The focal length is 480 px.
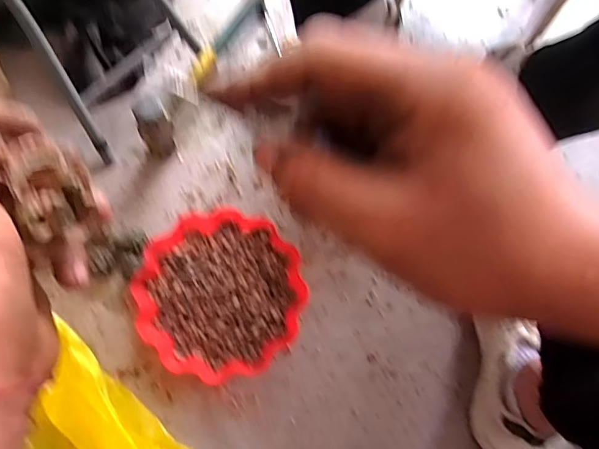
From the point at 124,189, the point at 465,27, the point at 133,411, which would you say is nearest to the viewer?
the point at 133,411

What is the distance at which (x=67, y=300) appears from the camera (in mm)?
682

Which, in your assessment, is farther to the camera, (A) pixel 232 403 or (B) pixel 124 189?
(B) pixel 124 189

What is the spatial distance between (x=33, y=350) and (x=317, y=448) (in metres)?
0.564

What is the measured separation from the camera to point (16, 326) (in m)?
0.163

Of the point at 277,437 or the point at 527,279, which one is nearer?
the point at 527,279

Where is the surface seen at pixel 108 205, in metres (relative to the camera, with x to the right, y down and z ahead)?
(-0.297, -0.029, 0.734)

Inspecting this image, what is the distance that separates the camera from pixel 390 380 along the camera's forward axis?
2.301 ft

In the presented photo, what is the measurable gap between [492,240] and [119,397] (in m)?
0.623

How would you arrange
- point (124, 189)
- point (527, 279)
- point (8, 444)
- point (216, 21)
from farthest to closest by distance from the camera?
point (216, 21), point (124, 189), point (8, 444), point (527, 279)

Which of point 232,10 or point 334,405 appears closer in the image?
point 334,405

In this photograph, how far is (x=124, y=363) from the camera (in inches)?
26.62

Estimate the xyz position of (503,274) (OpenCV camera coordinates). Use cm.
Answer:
(6.1, 1.5, 14.9)

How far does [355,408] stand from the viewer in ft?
2.245

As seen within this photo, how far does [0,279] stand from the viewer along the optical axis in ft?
0.514

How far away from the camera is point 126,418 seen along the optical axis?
633mm

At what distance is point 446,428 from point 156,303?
0.447 m

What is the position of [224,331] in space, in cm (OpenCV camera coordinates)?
(-10.4, 14.9, 66.6)

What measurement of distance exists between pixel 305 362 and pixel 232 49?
0.549 metres

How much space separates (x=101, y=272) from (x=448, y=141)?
64.3cm

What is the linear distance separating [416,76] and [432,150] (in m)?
0.022

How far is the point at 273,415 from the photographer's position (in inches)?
26.46

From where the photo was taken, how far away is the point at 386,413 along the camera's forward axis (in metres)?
0.690
